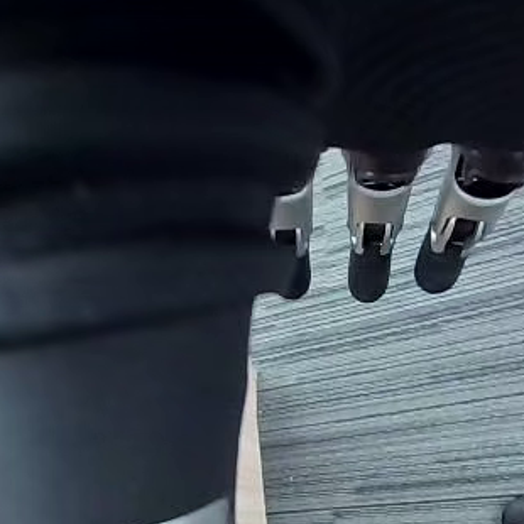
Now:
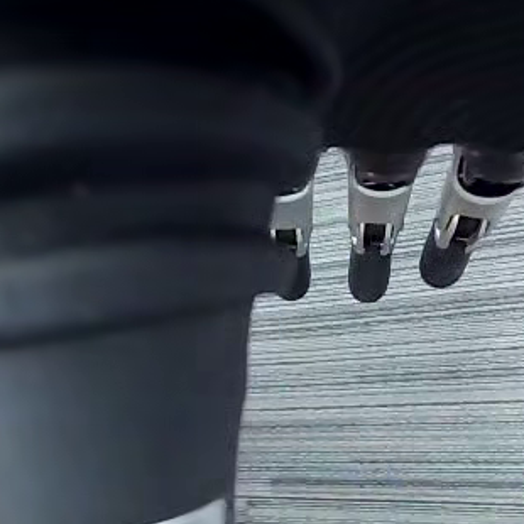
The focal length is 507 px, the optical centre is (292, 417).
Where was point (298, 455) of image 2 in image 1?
[380, 462]
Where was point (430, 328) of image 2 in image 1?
[501, 320]
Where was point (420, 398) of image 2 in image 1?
[500, 390]
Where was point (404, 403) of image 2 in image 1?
[484, 397]
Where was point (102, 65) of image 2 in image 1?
on the gripper
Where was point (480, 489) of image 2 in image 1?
out of view
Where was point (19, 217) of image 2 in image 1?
on the gripper
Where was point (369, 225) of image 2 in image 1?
on the gripper
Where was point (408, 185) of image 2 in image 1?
on the gripper
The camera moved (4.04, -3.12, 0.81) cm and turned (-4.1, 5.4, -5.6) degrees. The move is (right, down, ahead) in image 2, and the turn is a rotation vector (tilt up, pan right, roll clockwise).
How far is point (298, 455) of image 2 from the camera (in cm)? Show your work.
Same point in image 1: (380, 462)
Lens distortion: small
Without the rotation = (380, 462) rotated by (4.1, -5.4, 5.6) degrees = (328, 431)
Shift in x = 328 - 298 = 30 px
Pixels from centre = 328 - 292 = 36 px
Depth = (focal length * move right - pixels from centre * move ahead) / shift = (507 * 4.04 - 36 * 0.81) / 30 = (2048.28 - 29.16) / 30 = 2019.12 / 30 = 67.3 cm
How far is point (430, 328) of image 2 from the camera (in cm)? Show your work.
Same point in image 1: (501, 320)
Lens distortion: small
Without the rotation = (501, 320) rotated by (4.1, -5.4, 5.6) degrees = (460, 304)
Shift in x = 460 - 430 = 30 px
Pixels from centre = 460 - 292 = 168 px
Depth = (focal length * move right - pixels from centre * move ahead) / shift = (507 * 4.04 - 168 * 0.81) / 30 = (2048.28 - 136.08) / 30 = 1912.2 / 30 = 63.7 cm
